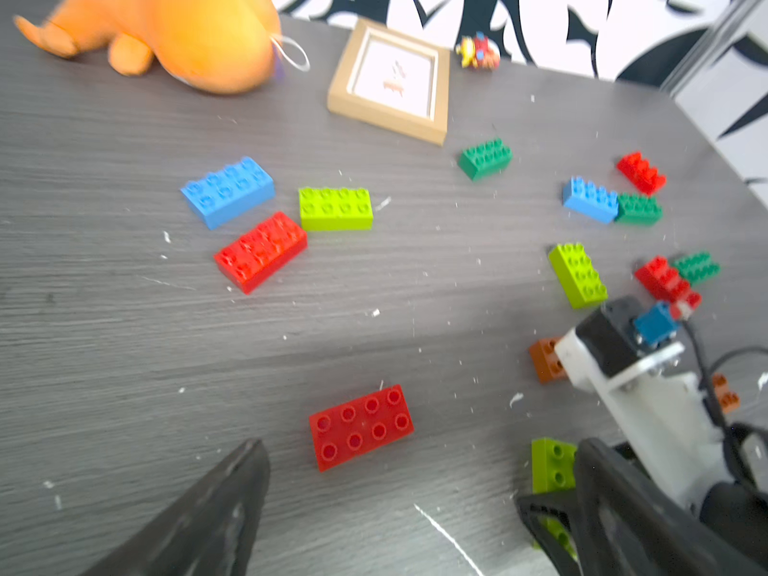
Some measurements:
Pretend the robot grabs the blue brick near (239, 186) and brings it to the orange-brown brick near (549, 368). Does the gripper carry it left or right in the frame?
Answer: Right
Which horizontal side of the robot's hand does the lime brick near (335, 209) occupy in the photo?
Answer: Left
Would going 4 inches forward leave the gripper's fingertips short of the orange-brown brick near (549, 368)? True or false?
Answer: True
In the image, is the orange-brown brick near (549, 368) up or down from the lime brick near (335, 209)?
Answer: Down
Considering only the image's vertical axis, to reach the blue brick near (239, 186), which way does the orange-brown brick near (549, 368) need to move?
Answer: Up
